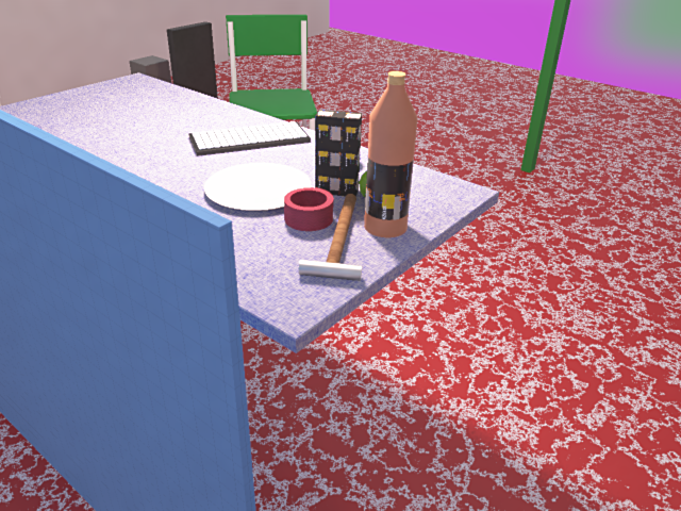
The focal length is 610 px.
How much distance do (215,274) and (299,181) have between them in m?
0.664

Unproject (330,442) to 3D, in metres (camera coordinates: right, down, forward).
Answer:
(-0.031, 0.577, 1.873)

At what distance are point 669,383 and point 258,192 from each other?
165.6 centimetres

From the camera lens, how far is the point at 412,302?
2.488 metres

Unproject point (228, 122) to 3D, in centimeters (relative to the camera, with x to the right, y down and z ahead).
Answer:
(-31.8, -37.6, 171.5)

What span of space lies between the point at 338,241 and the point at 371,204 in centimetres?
10.4

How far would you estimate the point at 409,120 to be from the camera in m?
1.083

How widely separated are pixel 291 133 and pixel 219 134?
187 mm

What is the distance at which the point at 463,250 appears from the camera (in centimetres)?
283.9

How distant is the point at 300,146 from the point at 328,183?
0.287 metres

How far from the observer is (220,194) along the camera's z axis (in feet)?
4.329

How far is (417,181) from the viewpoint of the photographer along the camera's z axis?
1.421m

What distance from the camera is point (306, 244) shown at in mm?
1173

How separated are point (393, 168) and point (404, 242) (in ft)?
0.502

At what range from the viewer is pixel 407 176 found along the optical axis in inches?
44.95

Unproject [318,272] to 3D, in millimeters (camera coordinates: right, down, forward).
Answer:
(-38, 29, 1065)

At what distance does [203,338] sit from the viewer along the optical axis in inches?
32.89

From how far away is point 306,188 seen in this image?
1267mm
